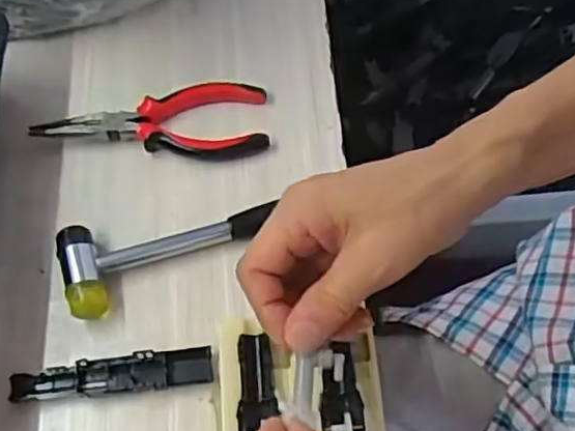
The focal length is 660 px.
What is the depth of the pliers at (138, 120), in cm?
46.4
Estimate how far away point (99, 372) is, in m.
0.391
